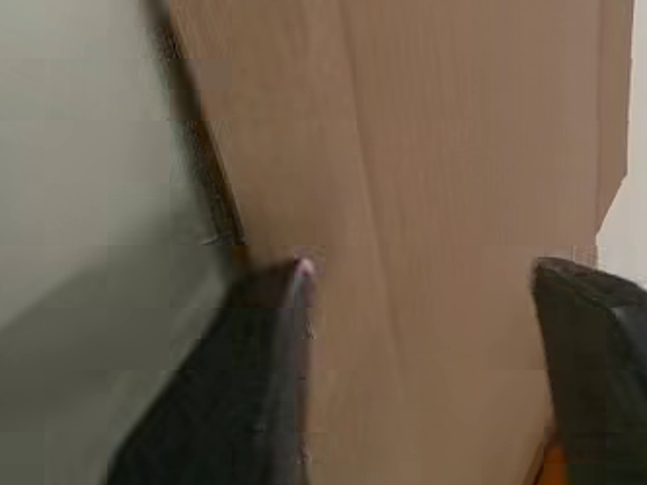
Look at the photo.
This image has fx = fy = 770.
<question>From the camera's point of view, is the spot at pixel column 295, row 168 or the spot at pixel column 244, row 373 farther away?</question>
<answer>The spot at pixel column 295, row 168</answer>
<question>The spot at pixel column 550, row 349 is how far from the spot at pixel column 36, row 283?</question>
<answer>5.8 centimeters</answer>
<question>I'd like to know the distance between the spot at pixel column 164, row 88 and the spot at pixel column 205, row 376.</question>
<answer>3.5 centimeters</answer>
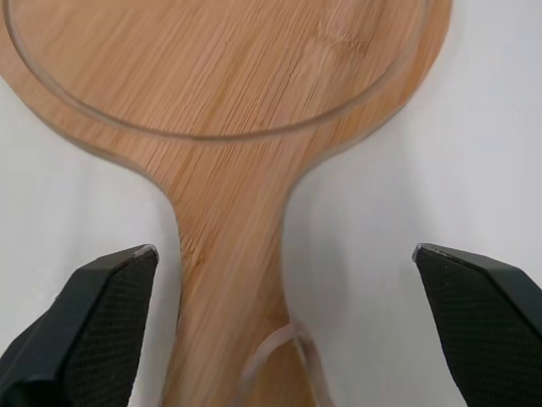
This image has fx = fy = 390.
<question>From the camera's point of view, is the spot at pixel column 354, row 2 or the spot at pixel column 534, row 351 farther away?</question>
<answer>The spot at pixel column 354, row 2</answer>
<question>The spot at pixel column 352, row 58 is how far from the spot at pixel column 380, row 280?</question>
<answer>7.7 centimeters</answer>
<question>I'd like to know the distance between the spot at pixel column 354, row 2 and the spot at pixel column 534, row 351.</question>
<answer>13.0 centimeters</answer>
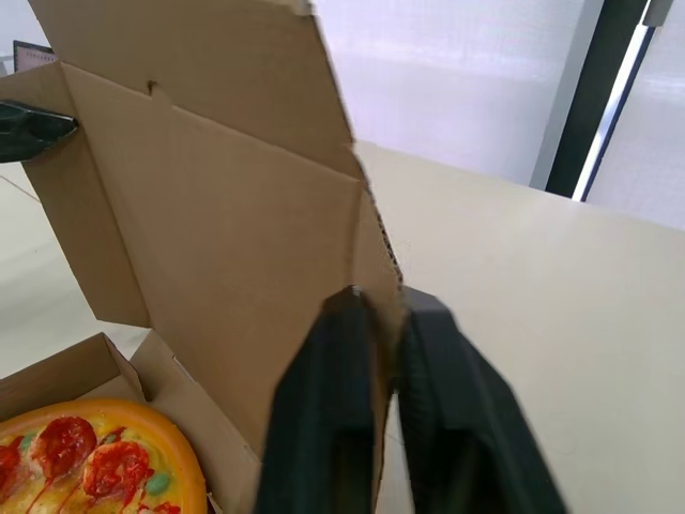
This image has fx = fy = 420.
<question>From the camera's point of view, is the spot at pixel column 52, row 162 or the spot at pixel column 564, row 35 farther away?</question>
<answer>The spot at pixel column 564, row 35</answer>
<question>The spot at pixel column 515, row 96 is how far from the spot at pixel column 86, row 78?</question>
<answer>65.3 centimeters</answer>
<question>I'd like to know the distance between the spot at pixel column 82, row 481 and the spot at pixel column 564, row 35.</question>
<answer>72.2 centimeters</answer>
